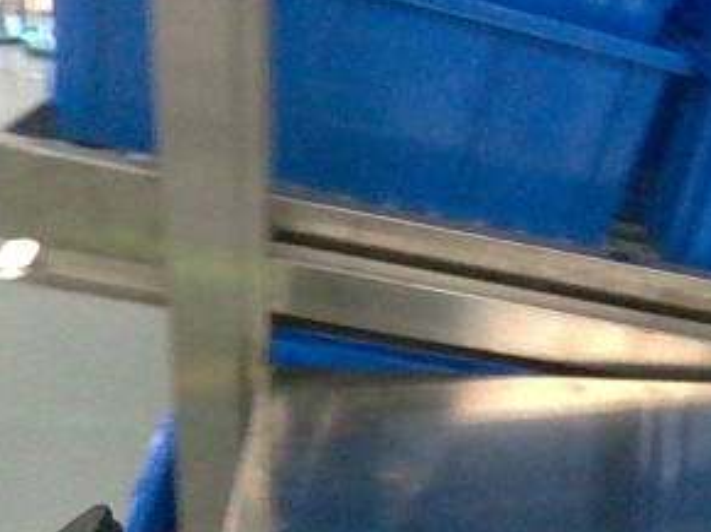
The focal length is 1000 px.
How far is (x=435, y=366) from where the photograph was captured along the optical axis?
72.5 cm

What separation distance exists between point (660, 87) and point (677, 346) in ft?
0.66

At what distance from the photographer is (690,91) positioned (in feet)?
2.51

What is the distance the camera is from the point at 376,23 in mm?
731

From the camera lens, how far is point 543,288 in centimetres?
72.7

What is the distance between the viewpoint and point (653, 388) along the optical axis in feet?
2.24

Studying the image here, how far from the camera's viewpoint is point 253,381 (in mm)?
691

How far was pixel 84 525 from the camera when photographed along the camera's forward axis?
99 mm

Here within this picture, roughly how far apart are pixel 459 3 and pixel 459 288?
204mm

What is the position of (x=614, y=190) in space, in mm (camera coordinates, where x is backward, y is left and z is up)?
(-780, -206, 61)

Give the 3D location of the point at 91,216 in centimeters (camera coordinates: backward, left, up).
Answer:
(-70.0, 17.9, 3.3)

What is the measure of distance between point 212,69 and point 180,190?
0.260 feet

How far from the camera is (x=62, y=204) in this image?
698 mm

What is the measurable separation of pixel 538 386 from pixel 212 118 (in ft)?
0.92

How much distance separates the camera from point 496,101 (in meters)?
0.75

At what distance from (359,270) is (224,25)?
18.9cm

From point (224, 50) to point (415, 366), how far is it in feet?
0.87

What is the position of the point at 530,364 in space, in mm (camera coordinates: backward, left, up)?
(-718, -129, -73)
